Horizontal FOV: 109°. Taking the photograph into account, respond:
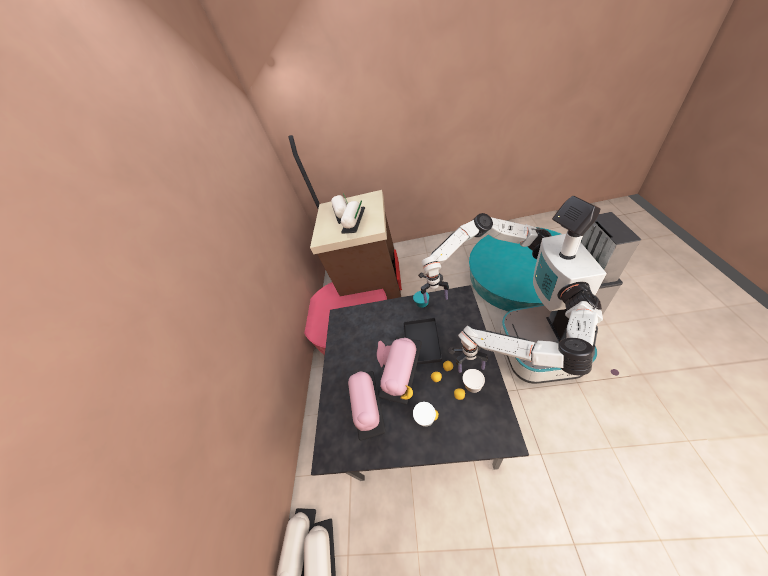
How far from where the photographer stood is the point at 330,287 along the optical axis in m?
2.735

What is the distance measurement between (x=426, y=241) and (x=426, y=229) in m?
0.136

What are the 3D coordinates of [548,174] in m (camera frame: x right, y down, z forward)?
(1.639, -1.131, 2.758)

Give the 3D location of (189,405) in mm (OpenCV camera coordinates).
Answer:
(-847, 511, 1205)

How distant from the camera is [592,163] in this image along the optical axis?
2.693m

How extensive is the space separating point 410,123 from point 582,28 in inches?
52.08

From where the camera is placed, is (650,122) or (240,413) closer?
(240,413)

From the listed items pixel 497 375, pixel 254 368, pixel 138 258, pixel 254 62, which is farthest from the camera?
pixel 254 62

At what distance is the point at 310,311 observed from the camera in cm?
258.1

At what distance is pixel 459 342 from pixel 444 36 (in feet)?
7.001

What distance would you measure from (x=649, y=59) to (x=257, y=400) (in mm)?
3711

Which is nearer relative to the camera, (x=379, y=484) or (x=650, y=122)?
(x=379, y=484)

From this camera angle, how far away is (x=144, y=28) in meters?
1.327

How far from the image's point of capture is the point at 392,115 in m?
2.319

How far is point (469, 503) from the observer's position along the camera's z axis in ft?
5.260

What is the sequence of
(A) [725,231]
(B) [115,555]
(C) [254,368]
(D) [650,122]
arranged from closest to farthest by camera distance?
1. (B) [115,555]
2. (C) [254,368]
3. (A) [725,231]
4. (D) [650,122]

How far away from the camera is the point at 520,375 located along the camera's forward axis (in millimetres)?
1905

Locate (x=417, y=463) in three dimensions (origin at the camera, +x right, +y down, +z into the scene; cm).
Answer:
(15.2, 79.7, 125.7)

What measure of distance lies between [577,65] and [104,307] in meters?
3.237

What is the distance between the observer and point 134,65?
1237mm

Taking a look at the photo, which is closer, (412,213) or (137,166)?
(137,166)

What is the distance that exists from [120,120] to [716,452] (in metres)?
3.322

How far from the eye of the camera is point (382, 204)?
2.338 m
